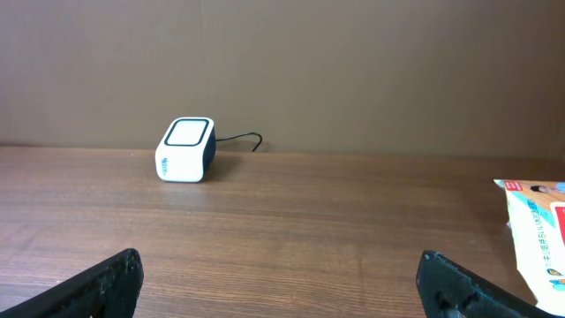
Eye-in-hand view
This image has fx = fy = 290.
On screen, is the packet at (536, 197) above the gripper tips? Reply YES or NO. YES
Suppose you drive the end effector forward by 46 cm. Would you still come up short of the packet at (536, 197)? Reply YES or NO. NO
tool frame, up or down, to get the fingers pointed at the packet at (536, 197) down
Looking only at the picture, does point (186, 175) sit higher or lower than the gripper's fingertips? higher
